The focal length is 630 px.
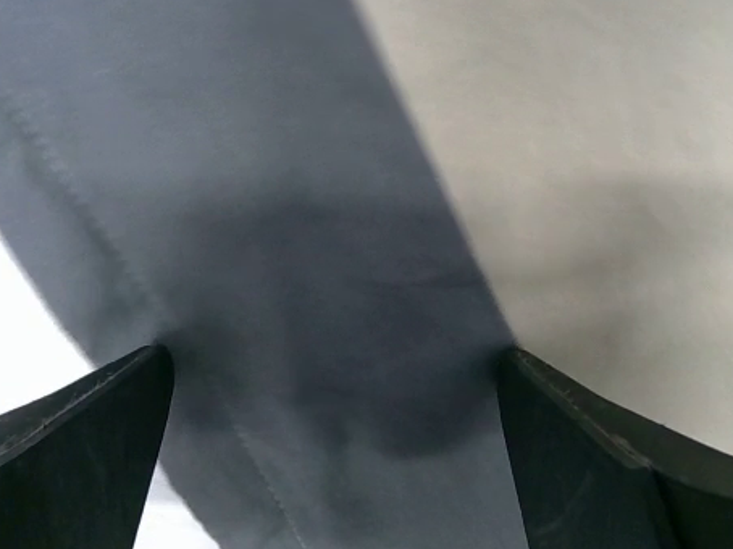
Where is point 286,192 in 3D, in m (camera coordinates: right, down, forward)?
(-0.017, -0.018, 0.137)

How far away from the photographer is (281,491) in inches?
6.59

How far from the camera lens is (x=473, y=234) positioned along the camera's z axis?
138mm

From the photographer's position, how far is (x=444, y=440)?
0.520 ft

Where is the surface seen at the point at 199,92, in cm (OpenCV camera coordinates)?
(-3.4, -3.7, 13.0)

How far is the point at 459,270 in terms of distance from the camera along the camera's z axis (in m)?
0.141

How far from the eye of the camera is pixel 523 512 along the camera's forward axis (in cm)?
12.7

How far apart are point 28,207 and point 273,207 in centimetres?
5.6

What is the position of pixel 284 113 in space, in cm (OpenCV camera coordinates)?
(-1.7, -3.3, 13.1)

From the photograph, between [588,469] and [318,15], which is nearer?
[588,469]

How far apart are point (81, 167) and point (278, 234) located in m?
0.046

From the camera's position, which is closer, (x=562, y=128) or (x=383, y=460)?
(x=562, y=128)

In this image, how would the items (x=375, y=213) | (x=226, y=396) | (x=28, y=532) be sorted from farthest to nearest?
(x=226, y=396), (x=375, y=213), (x=28, y=532)

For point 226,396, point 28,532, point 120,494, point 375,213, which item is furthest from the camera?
point 226,396

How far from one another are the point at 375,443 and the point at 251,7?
0.343ft

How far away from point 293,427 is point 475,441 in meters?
0.046

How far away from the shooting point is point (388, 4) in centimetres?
12.1

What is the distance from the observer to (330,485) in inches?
6.51

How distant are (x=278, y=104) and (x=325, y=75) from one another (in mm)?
11

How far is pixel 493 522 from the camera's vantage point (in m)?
0.167

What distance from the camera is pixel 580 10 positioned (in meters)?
0.120

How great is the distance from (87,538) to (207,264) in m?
0.063
